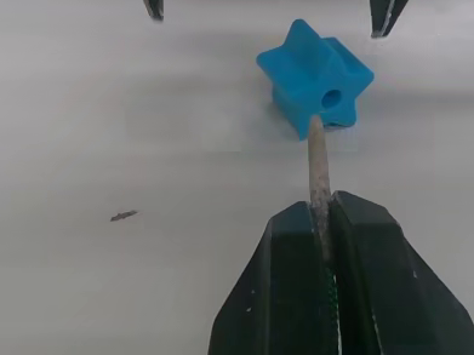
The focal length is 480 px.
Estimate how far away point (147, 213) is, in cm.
14.0
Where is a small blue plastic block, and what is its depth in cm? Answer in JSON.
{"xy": [319, 79], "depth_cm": 15.0}
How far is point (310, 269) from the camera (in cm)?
6.9
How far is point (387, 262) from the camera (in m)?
0.070
